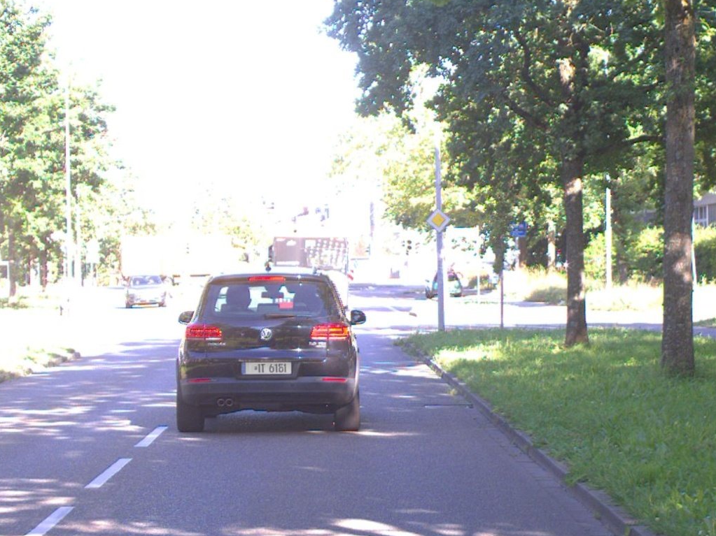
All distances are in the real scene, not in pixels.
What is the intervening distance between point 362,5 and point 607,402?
16.7 m

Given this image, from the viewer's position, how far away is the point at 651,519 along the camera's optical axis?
14294 mm

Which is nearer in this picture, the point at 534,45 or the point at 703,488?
the point at 703,488

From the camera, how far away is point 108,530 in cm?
1461

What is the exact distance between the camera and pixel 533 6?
120 ft

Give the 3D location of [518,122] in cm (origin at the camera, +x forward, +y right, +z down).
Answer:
(3925, 262, -237)

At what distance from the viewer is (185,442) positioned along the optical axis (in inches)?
873

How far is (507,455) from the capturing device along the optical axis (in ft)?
67.9

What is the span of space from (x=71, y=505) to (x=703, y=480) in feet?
13.8

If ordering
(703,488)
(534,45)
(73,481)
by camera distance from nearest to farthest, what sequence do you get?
1. (703,488)
2. (73,481)
3. (534,45)

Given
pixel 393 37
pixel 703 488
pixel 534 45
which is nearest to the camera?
pixel 703 488

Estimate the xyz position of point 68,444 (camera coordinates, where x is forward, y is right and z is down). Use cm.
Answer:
(2255, -273, 165)

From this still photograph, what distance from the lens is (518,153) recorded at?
1627 inches

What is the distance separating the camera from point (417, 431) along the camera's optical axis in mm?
23874

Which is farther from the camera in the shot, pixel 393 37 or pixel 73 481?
pixel 393 37

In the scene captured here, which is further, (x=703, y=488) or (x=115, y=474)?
(x=115, y=474)

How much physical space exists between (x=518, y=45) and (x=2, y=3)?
631 inches

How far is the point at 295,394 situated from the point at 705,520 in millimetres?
10084

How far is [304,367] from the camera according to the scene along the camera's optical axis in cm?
2300

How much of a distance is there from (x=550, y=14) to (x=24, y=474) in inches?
762

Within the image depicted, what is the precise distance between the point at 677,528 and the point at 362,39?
88.1ft

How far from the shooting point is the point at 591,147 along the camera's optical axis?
1610 inches

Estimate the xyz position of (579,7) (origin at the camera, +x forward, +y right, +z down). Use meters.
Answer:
(38.42, 3.54, -4.15)
